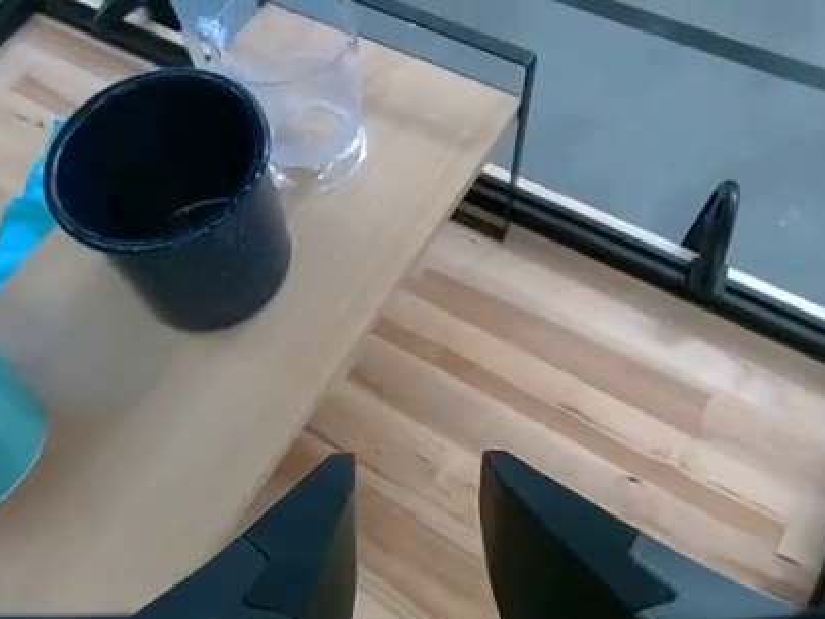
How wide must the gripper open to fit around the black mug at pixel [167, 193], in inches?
4.8 inches
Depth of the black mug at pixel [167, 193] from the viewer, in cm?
34.8 centimeters
